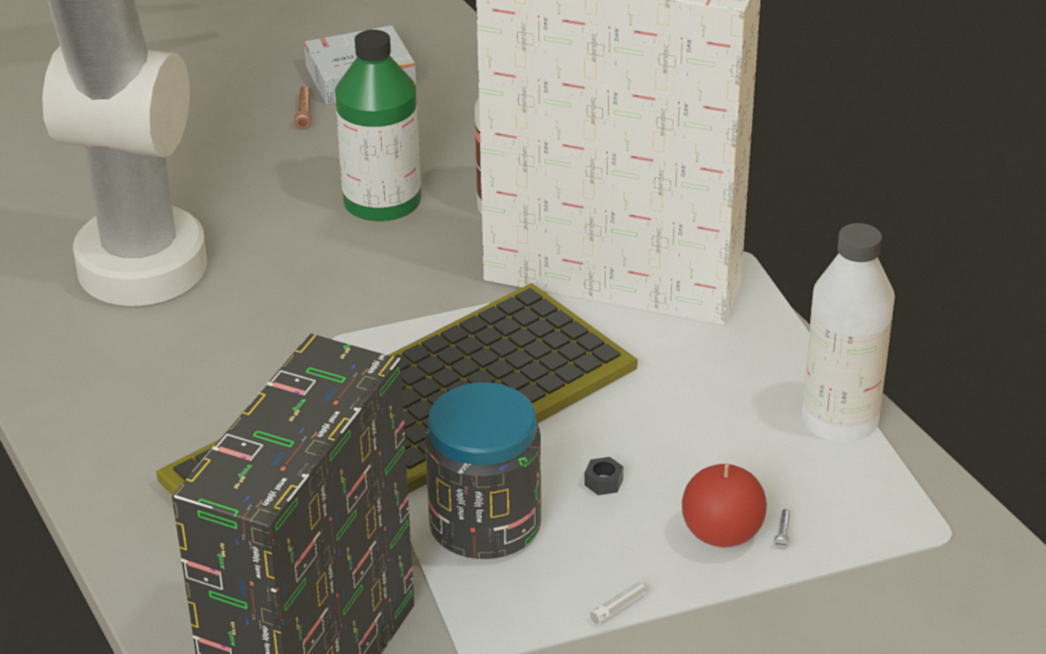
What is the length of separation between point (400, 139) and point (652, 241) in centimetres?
24.9

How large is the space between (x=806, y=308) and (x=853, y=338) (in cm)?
162.0

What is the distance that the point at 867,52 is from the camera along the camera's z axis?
3.708 metres

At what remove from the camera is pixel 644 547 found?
4.908ft

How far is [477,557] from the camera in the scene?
4.852 feet

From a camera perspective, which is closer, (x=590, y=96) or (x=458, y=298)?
(x=590, y=96)

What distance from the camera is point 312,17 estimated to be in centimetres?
209.6

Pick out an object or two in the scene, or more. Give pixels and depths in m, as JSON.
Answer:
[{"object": "battery", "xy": [618, 602], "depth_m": 1.440}, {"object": "bottle", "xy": [377, 133], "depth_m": 1.763}]

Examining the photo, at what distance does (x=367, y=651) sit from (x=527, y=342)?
1.137ft

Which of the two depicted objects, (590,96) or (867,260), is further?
(590,96)

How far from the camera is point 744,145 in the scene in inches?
63.96

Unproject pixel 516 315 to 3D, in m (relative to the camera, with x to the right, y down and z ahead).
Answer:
(-0.005, -0.009, 1.681)

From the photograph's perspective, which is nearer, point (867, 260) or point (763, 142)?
point (867, 260)

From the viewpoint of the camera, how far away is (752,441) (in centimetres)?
158.5

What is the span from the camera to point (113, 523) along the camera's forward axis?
1523mm

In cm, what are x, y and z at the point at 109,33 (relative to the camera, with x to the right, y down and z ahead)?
(-31.0, -21.9, 157.6)

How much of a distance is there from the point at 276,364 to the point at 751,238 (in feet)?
5.598

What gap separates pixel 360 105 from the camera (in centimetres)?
175.0
